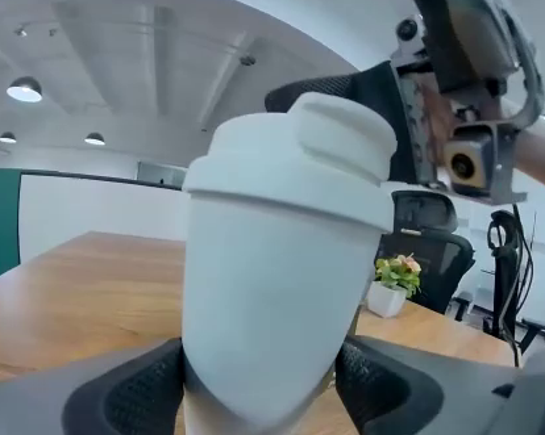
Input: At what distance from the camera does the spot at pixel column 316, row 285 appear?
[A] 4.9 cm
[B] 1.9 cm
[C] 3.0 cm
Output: [A] 4.9 cm
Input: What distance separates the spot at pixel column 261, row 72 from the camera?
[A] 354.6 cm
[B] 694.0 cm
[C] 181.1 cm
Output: [A] 354.6 cm
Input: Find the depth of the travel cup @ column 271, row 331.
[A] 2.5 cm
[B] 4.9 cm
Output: [B] 4.9 cm
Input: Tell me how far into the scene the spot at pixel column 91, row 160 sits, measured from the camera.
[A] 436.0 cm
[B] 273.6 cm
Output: [A] 436.0 cm
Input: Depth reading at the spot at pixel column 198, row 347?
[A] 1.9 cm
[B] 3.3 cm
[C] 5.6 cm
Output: [C] 5.6 cm
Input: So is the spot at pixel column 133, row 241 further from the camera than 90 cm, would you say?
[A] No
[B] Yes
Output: [A] No
